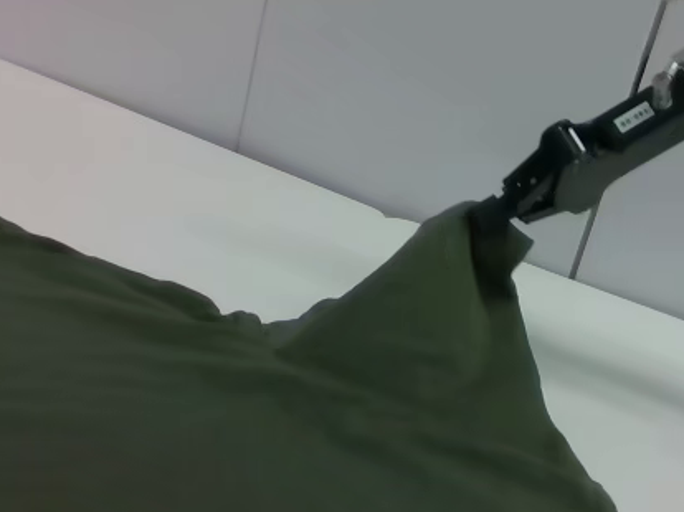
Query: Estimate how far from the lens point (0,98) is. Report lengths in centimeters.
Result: 100.9 centimeters
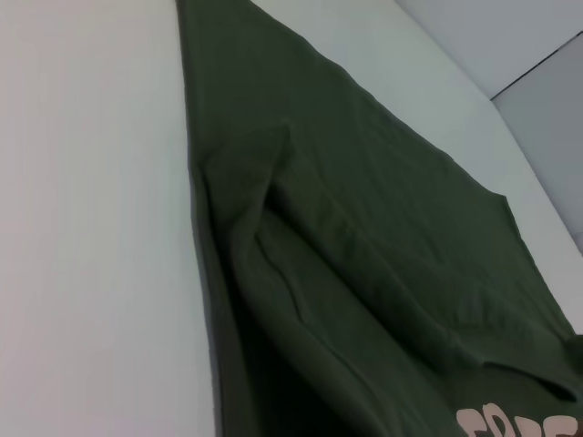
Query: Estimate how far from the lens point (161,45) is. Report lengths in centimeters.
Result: 32.3 centimeters
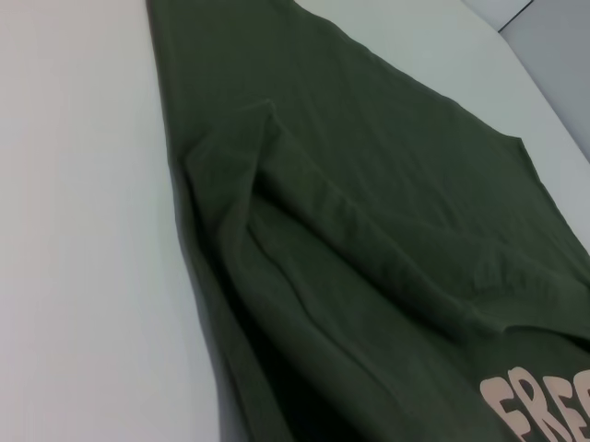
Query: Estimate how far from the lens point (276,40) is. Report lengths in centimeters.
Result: 42.0 centimeters
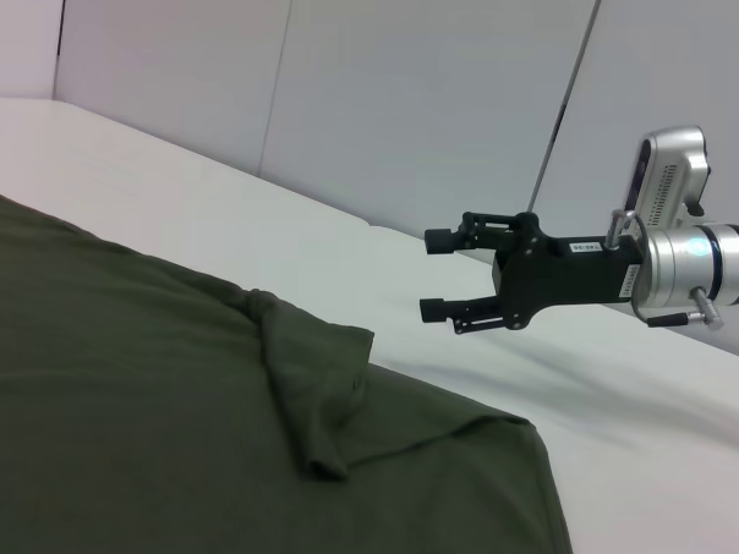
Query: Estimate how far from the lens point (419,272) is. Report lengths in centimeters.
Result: 80.2 centimeters
